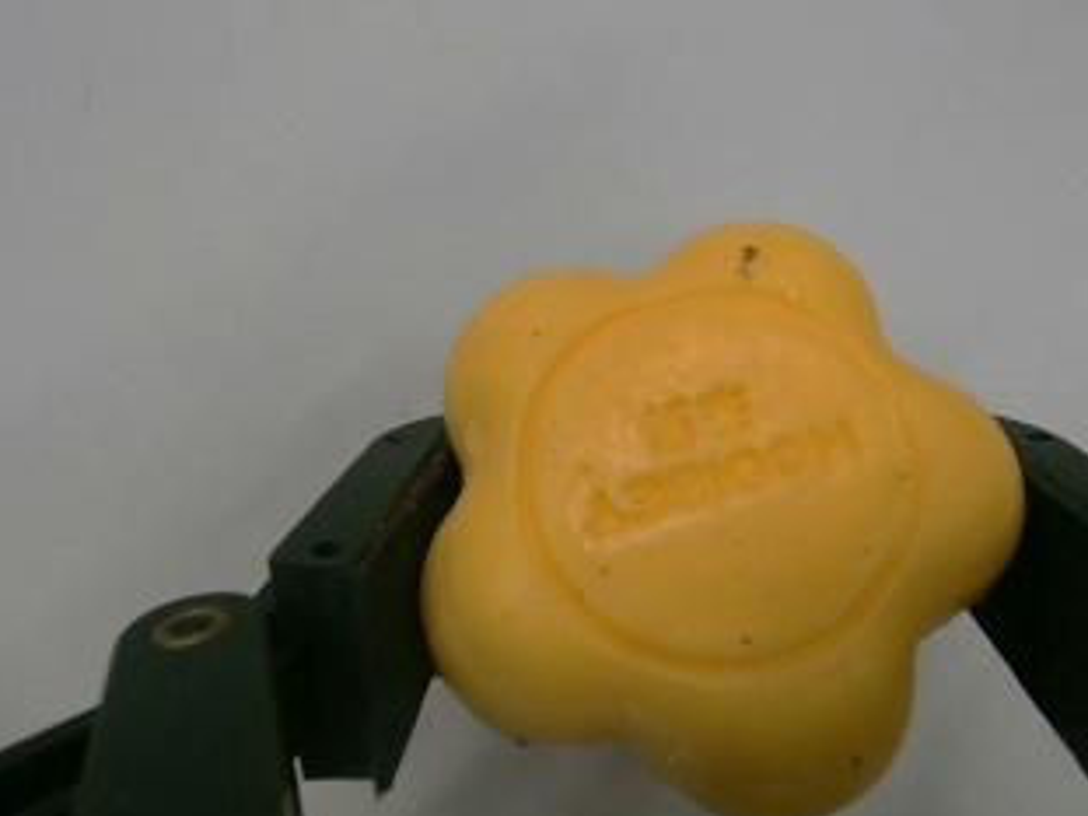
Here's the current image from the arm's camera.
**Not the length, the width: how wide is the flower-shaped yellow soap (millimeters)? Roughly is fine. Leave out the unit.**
55

